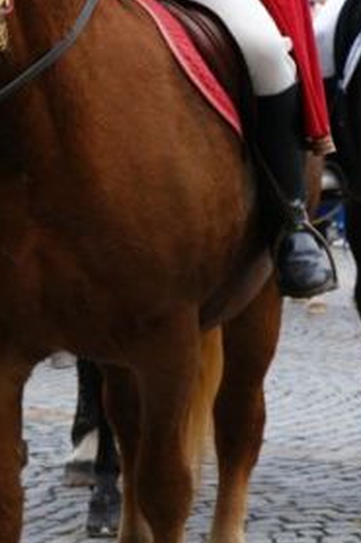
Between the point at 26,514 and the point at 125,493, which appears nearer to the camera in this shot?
the point at 125,493

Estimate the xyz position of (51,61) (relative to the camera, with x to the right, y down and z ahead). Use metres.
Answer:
(-0.32, -0.51, 8.89)

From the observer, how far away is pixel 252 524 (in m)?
13.3

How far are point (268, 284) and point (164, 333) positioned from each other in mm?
2172

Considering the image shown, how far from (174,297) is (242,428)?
2.06 meters

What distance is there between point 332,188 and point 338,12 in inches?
32.4

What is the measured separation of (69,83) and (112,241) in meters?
0.40

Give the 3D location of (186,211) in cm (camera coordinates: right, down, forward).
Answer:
(1, -15, 927)

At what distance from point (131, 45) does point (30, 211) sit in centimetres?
67

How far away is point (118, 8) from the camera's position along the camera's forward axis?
9.51 metres

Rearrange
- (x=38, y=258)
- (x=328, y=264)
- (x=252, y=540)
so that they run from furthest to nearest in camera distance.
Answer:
1. (x=252, y=540)
2. (x=328, y=264)
3. (x=38, y=258)

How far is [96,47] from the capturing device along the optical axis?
9.14 meters

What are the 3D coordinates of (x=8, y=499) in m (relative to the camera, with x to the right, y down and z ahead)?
(-0.44, 0.58, 9.29)

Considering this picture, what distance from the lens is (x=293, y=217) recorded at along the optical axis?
1056 centimetres

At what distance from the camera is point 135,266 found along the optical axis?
902 cm

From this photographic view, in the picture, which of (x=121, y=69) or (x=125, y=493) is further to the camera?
(x=125, y=493)

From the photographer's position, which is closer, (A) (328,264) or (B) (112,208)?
(B) (112,208)

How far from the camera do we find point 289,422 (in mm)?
17452

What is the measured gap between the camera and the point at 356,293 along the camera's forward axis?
1693 centimetres

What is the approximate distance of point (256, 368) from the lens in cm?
1126

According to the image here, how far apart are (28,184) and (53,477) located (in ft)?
20.0

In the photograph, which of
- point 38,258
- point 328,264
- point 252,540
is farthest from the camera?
point 252,540

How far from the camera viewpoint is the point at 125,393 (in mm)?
10606
